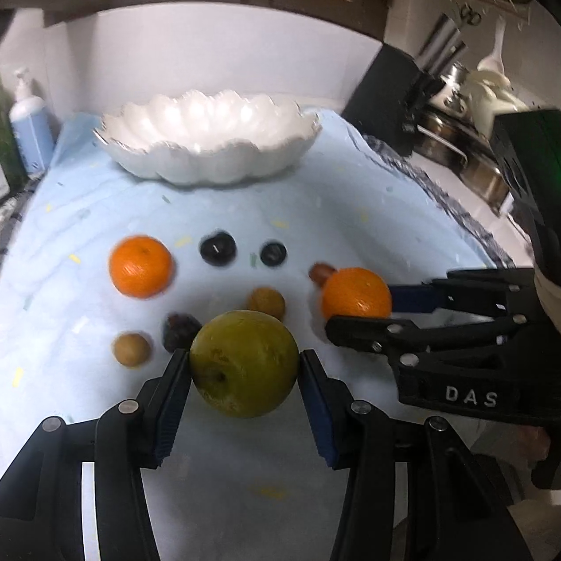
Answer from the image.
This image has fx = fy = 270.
1. What's the camera depth reading for the green round fruit seen at column 243, row 353?
A. 10 centimetres B. 5 centimetres C. 19 centimetres D. 38 centimetres
A
2. width of the green round fruit seen at column 243, row 353 in cm? A rough figure will do.
4 centimetres
3. closer to camera: the white scalloped bowl seen at column 243, row 147 or the black knife block seen at column 376, row 110?
A. the white scalloped bowl B. the black knife block
A
